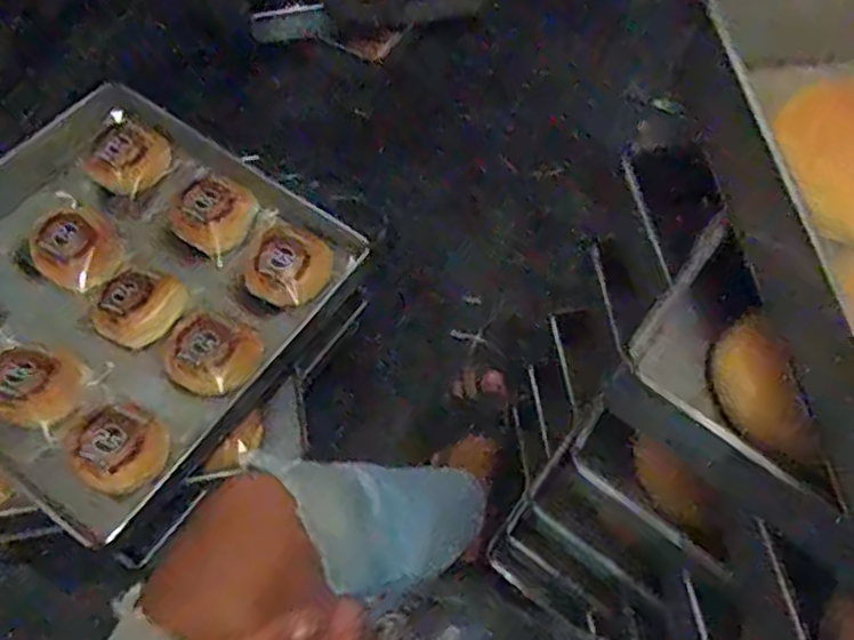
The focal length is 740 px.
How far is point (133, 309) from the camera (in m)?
0.801
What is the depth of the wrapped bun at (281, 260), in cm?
85.2
